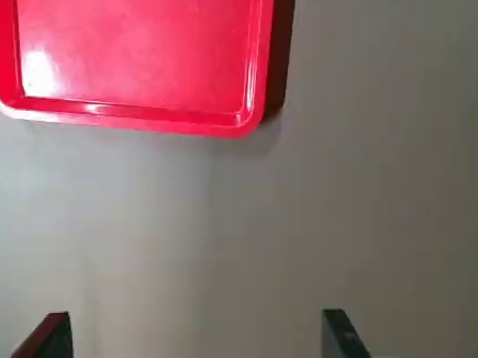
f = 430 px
The horizontal and vertical correction to target the red tray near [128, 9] is 10.2cm to the left and 19.4cm up.
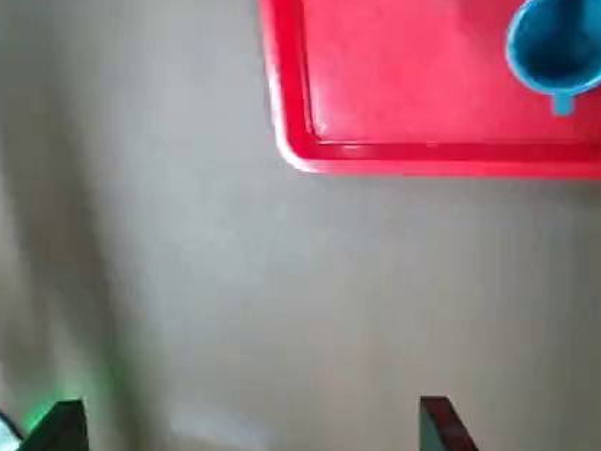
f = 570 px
The horizontal and vertical correction to target the light blue cup is 22.7cm to the right and 15.6cm up.
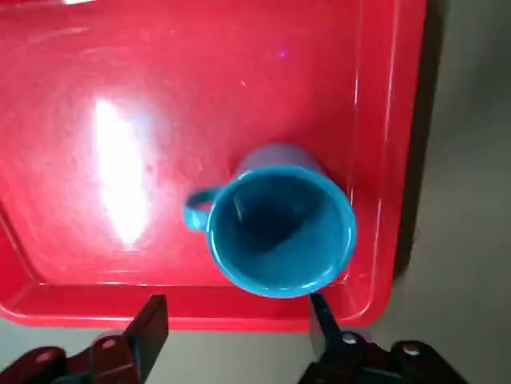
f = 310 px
The horizontal and vertical correction to target the light blue cup is 2.5cm to the right and 2.2cm up.
